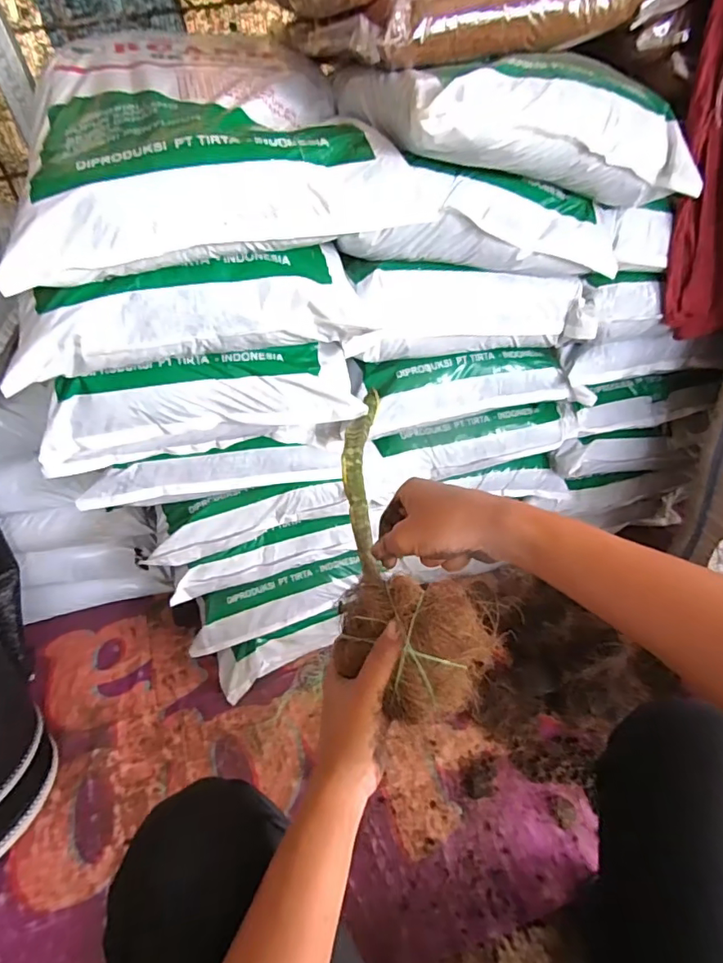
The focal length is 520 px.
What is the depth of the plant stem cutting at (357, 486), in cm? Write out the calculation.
Edges: (366, 395), (368, 581)
Physical size ≈ 18.3 cm
Size in the image = √((368 − 366)² + (581 − 395)²) = 186 px
Depth = focal length × physical size ÷ size in the image = 520 × 18.3 ÷ 186 = 51.2 cm
